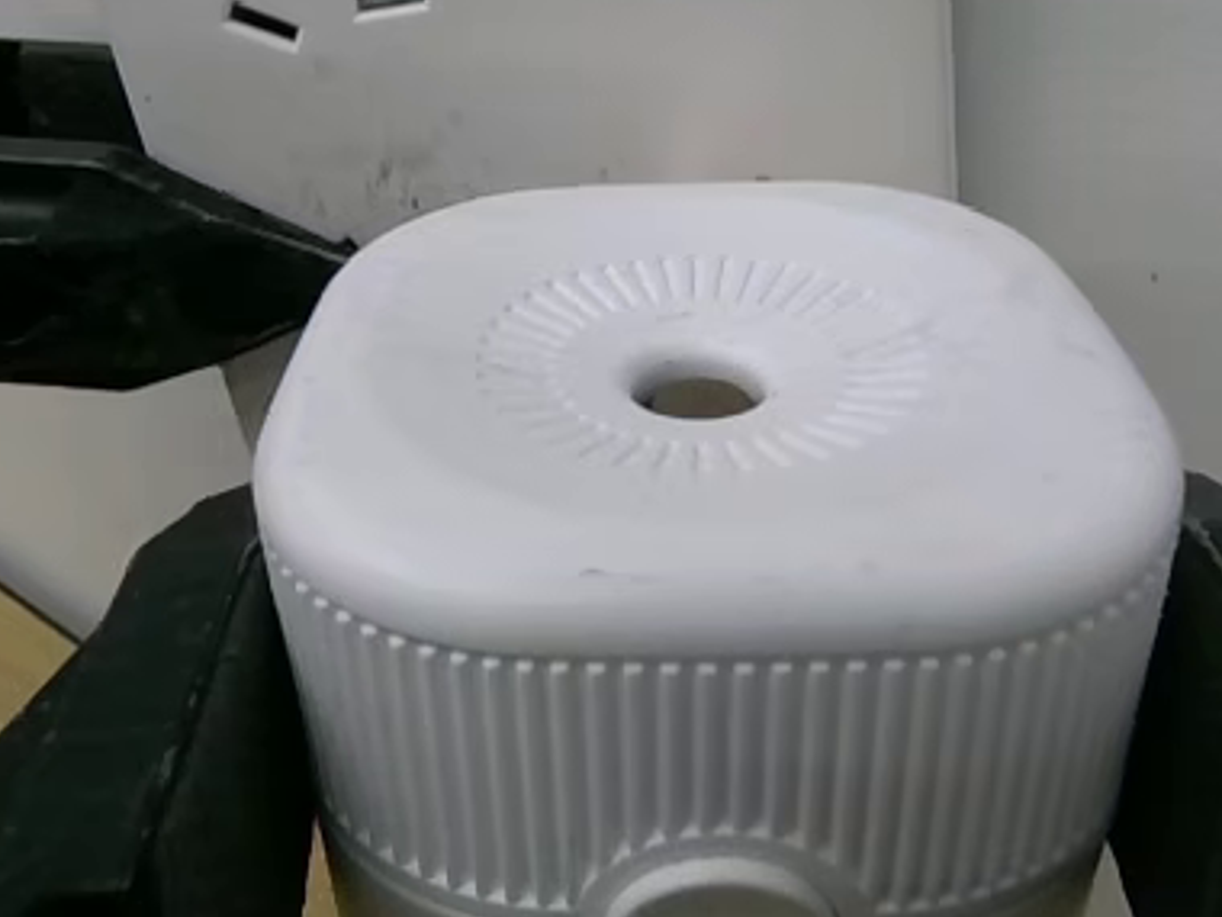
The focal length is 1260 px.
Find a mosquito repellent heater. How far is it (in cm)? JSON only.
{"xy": [712, 558], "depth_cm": 6.4}
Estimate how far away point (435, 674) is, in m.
0.065
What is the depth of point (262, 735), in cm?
7.4
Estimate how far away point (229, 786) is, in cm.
6.8
